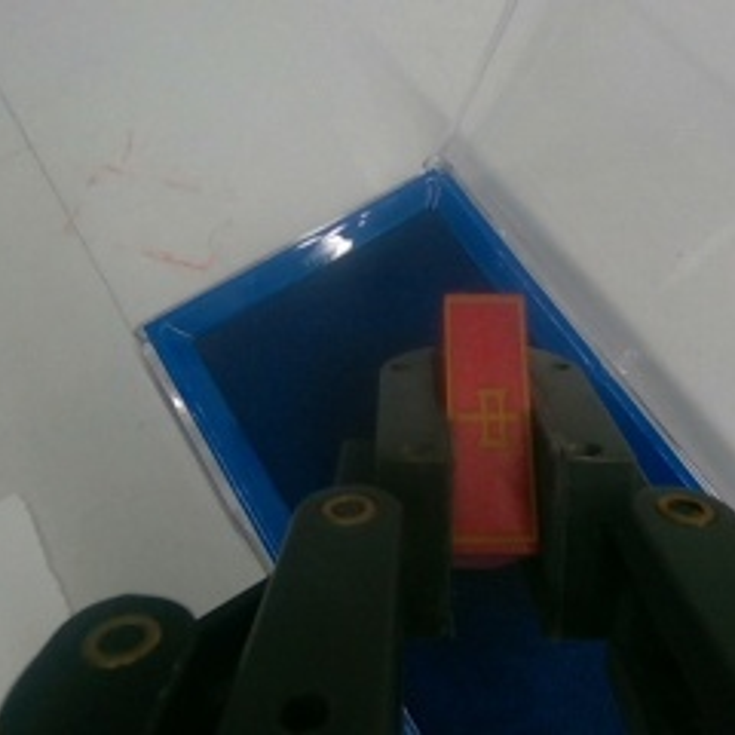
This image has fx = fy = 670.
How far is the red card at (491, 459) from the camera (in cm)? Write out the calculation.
True size: about 3.6 cm
Endpoints: (481, 296), (497, 556)
Size in the image = sqrt((497 - 481)^2 + (556 - 296)^2) = 260 px
Distance from the camera = focal length * true size / size in the image = 670 * 3.6 / 260 = 9.3 cm
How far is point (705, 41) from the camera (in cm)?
20.3
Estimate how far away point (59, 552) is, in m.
0.148
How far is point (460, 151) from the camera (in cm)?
18.8
